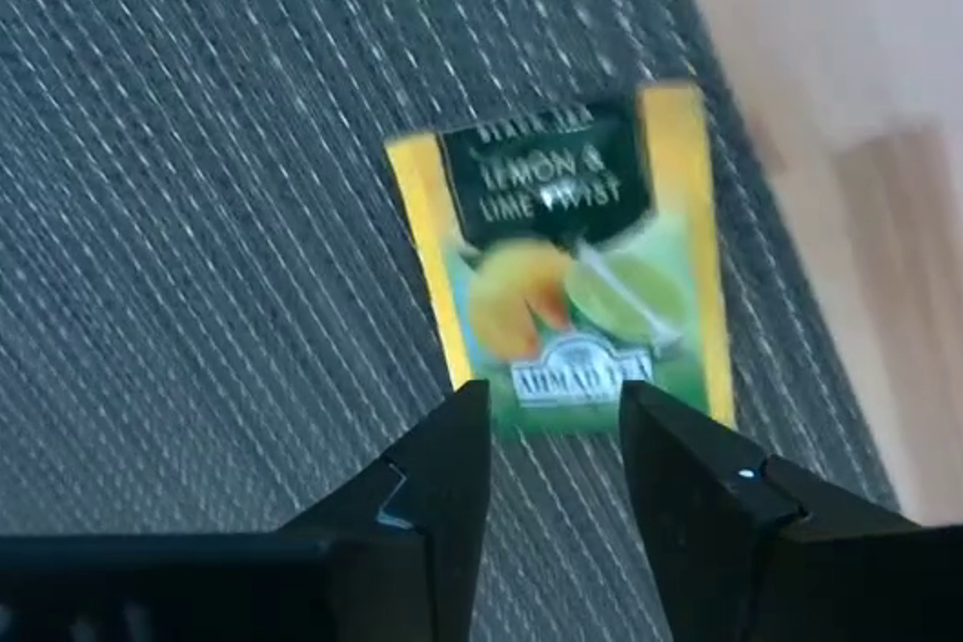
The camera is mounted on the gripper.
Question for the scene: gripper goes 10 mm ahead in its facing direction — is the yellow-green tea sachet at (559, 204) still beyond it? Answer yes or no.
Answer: Yes
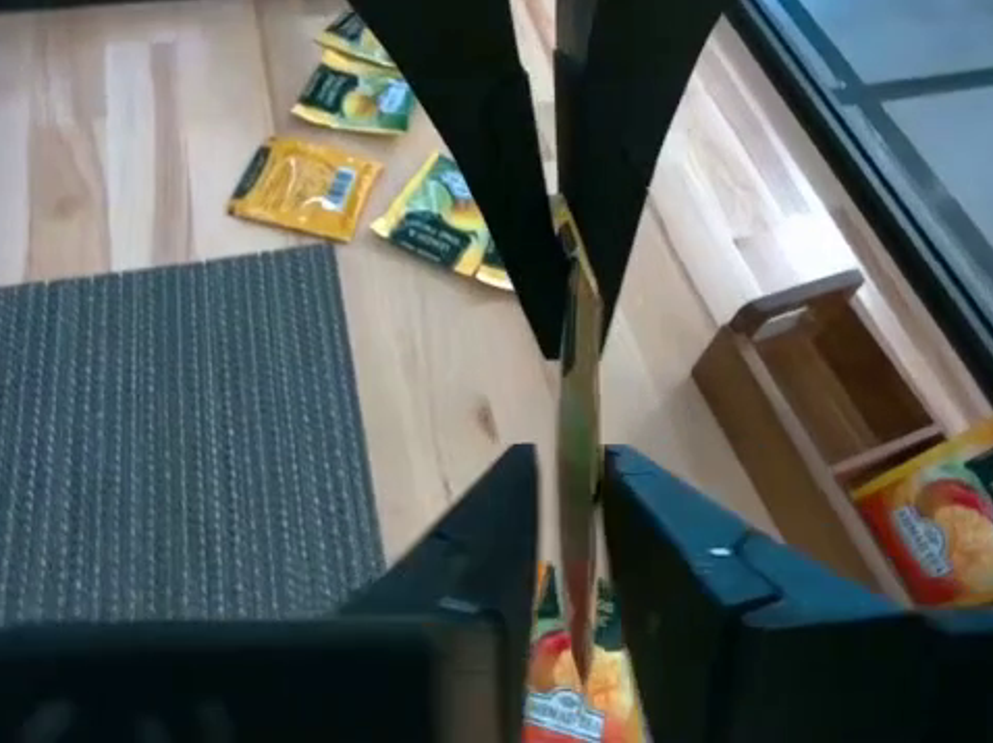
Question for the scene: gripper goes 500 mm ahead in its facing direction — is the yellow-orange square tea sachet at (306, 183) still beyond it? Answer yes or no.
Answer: No
